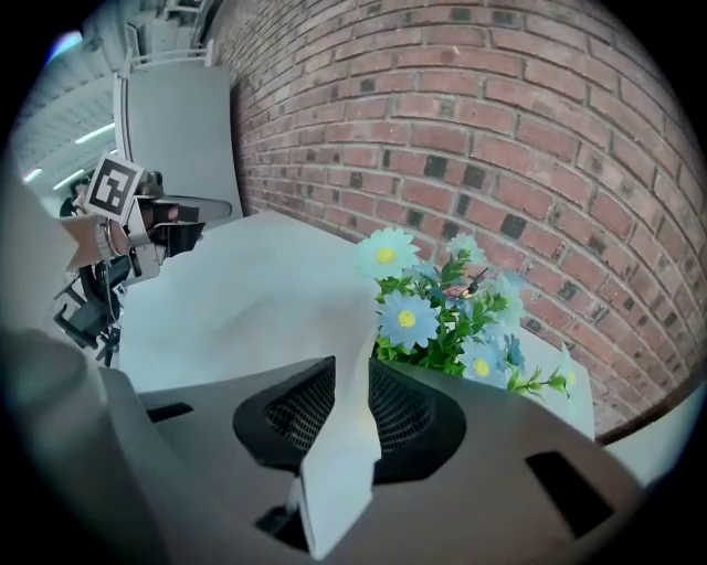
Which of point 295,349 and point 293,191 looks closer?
point 295,349

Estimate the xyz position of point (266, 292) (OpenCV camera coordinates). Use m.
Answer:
(-0.166, 0.023, 0.298)

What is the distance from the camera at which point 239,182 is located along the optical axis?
84.1cm

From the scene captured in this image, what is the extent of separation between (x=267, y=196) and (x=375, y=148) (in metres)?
0.60

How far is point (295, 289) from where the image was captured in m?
0.31

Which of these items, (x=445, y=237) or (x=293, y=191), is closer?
(x=445, y=237)

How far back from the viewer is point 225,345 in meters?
0.20

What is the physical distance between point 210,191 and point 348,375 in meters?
1.00

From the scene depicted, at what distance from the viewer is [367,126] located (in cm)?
30.0

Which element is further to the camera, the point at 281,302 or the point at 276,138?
the point at 276,138

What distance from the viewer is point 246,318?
24.9 centimetres

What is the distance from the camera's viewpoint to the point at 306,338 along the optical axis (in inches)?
9.30

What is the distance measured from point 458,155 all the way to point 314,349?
409 millimetres

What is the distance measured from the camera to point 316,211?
0.54m

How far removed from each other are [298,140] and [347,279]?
48.8 centimetres

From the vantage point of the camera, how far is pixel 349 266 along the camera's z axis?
1.261ft

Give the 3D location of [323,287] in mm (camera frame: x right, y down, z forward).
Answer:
(-60, 13, 323)
